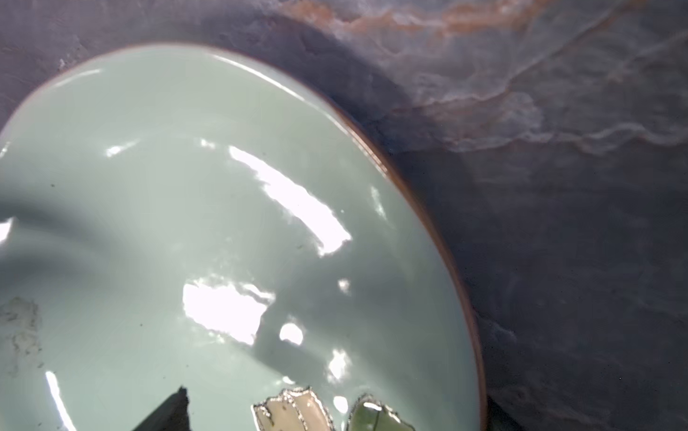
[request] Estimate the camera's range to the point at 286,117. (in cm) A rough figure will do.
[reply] I'd estimate 8cm.
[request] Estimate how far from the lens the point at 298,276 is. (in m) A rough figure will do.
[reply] 0.10m, roughly.
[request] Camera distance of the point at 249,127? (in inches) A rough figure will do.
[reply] Somewhere near 4in.
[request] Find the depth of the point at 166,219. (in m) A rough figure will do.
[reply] I'd estimate 0.11m.
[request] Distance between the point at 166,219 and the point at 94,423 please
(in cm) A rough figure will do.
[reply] Around 10cm.
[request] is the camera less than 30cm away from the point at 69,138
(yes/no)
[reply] yes
